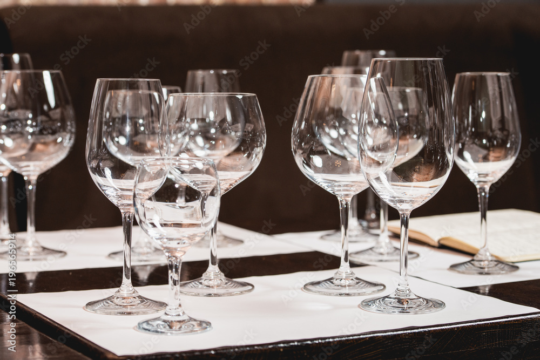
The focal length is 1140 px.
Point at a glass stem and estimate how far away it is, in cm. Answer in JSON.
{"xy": [127, 255], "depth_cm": 102.1}
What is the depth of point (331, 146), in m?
1.101
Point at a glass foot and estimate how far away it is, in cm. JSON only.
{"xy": [402, 304], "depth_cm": 101.3}
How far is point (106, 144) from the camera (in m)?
1.021
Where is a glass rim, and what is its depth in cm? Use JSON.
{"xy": [213, 94], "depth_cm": 109.5}
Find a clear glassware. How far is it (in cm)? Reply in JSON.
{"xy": [408, 160], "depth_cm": 100.3}
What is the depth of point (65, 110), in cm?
130.5
